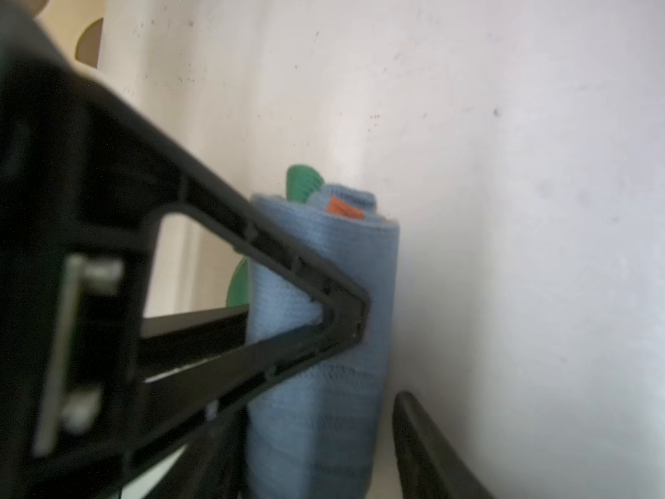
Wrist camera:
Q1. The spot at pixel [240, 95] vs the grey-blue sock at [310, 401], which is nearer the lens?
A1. the grey-blue sock at [310, 401]

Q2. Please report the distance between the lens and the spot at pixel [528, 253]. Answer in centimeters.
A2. 8.3 centimeters

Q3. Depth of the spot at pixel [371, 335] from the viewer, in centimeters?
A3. 8.5 centimeters

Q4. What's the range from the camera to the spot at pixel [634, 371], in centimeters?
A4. 6.9 centimeters

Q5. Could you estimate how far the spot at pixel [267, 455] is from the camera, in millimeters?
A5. 79 millimeters

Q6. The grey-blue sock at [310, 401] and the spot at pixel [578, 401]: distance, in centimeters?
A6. 7.0 centimeters

